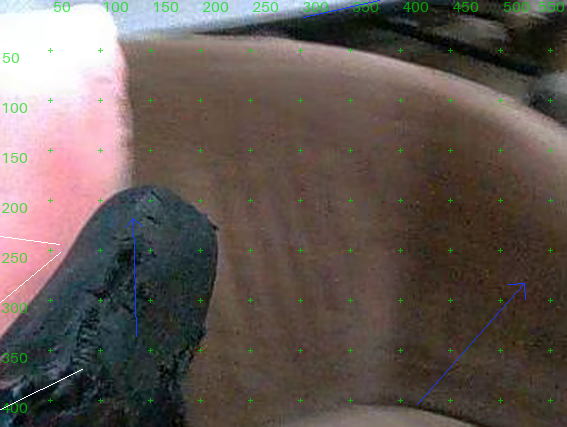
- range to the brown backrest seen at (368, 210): 26.6 inches
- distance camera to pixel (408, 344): 27.2 inches
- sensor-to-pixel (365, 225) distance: 26.7 inches
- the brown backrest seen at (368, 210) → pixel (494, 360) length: 7.5 inches
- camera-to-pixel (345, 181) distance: 26.6 inches
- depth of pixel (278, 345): 26.7 inches
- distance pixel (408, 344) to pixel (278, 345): 5.2 inches
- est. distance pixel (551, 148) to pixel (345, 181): 8.0 inches
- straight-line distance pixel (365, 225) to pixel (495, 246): 5.1 inches
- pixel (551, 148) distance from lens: 24.8 inches
